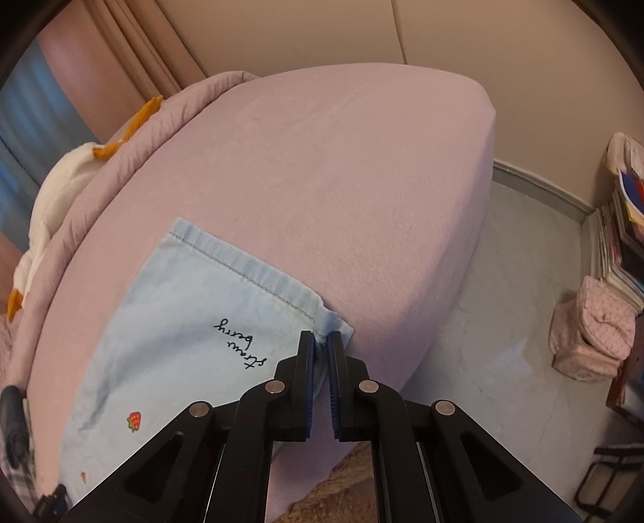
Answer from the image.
[request] Not the pixel distance, the real one: how far is the point at (440, 365) from the point at (221, 327)? No need to be exact. Tell me briefly.
[reply] It comes to 19 in.
[request] What's the camera depth reading for the point at (365, 223)? No need to be exact. Tell me briefly.
[reply] It's roughly 5 in from the lens.
[request] Say the depth of the point at (498, 281). No need to be exact. Tell me briefly.
[reply] The depth is 20 in.
[request] Please estimate how far the point at (481, 331) lies from the point at (365, 480). No need to be exact. Tell me briefly.
[reply] Around 18 in.
[request] how far between the point at (365, 223) and the point at (400, 207)
No need to be exact. Tell me briefly.
[reply] Roughly 1 in.
[request] Next: the point at (481, 331) or the point at (365, 480), which is closer to the camera? Tell me briefly.
[reply] Should be the point at (365, 480).
